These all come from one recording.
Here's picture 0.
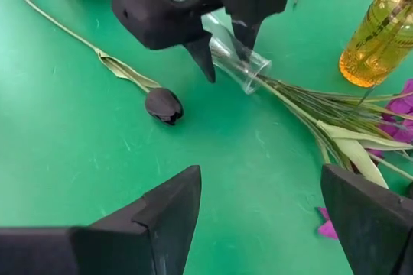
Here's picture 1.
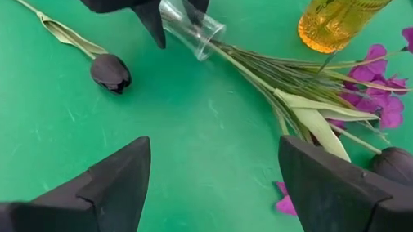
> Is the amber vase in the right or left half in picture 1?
right
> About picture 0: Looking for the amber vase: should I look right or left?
right
